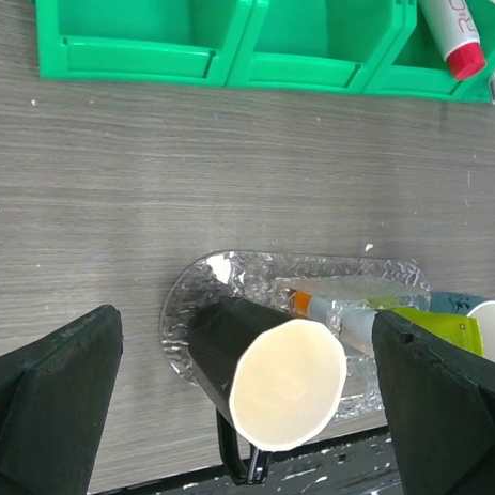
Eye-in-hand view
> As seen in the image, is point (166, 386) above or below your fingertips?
Point (166, 386) appears below the fingertips in the image.
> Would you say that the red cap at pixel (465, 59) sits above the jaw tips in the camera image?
Yes.
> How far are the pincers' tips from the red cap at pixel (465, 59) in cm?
Looks like 34.3 centimeters.
